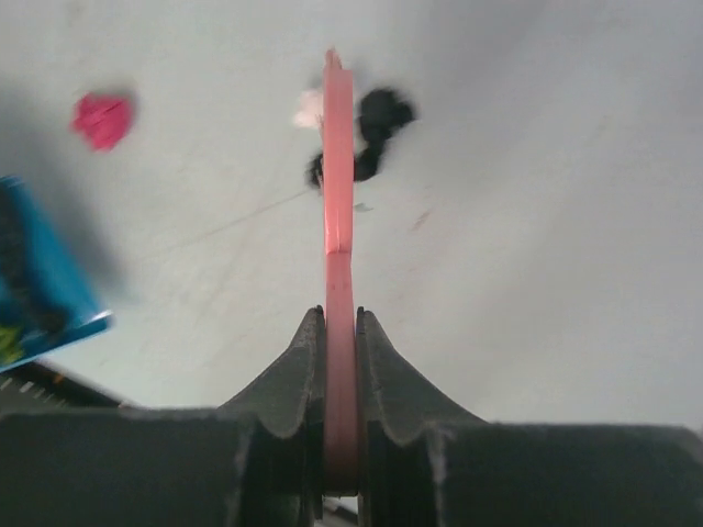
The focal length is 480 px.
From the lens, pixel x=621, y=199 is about 35.7 centimetres away.
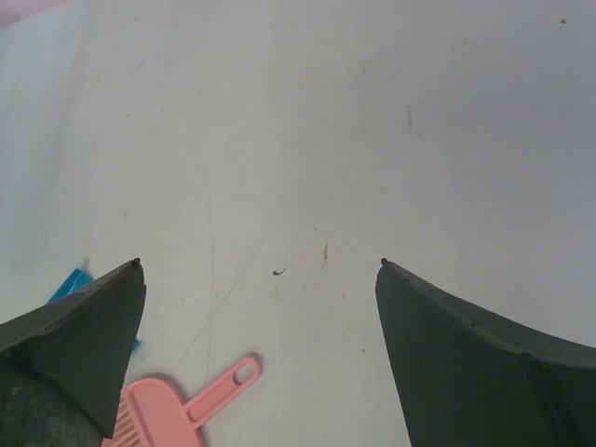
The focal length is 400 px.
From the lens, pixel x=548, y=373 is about 6.5 centimetres away.
